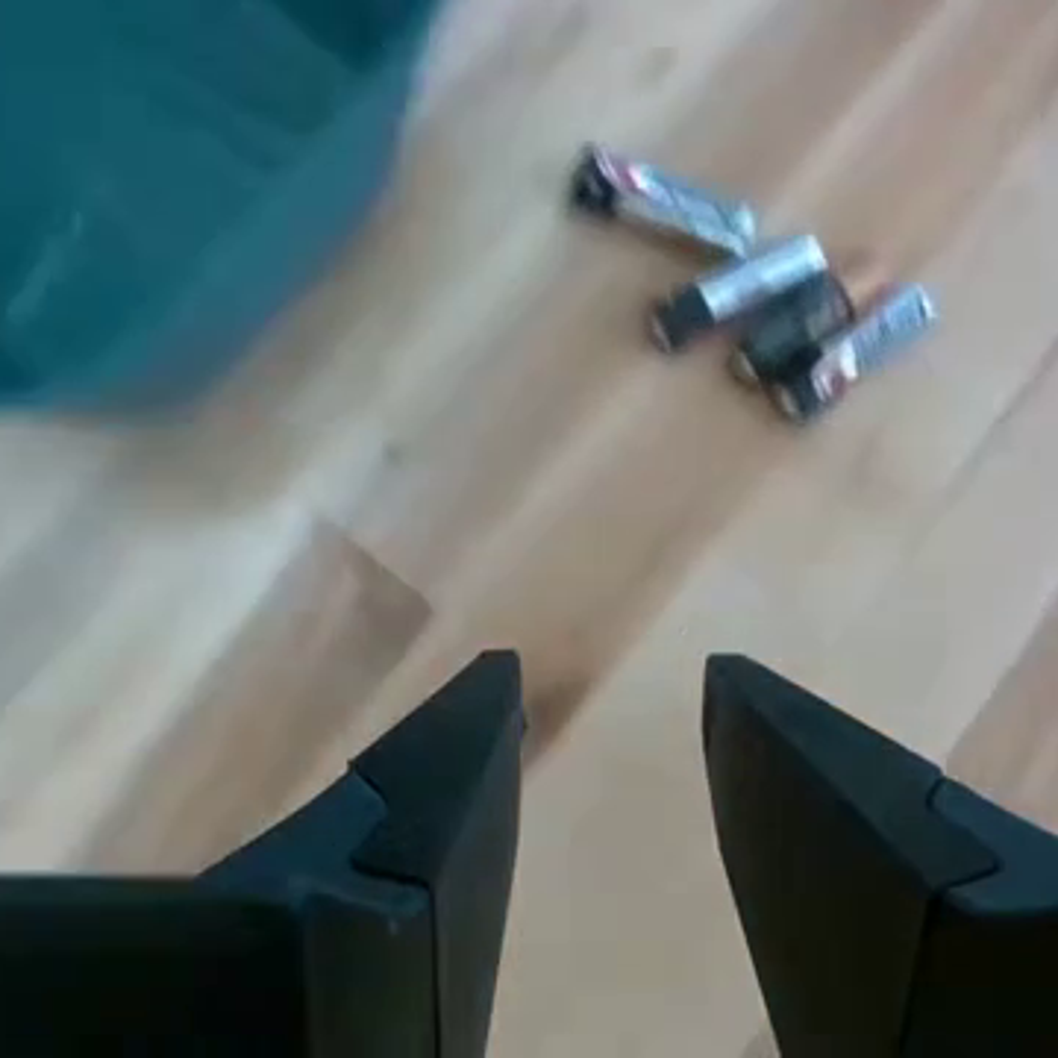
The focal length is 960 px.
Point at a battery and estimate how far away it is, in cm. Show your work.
Position in the image: (624, 189)
Endpoints: (574, 172), (757, 237)
Size in the image = √((757 - 574)² + (237 - 172)²) = 194 px
True size ≈ 5.1 cm
Depth = focal length × true size / size in the image = 960 × 5.1 / 194 = 25.2 cm
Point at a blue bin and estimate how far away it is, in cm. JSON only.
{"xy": [24, 192], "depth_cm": 23.4}
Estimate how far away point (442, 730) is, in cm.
8.3
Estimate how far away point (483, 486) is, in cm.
24.7
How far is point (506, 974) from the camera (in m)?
0.24
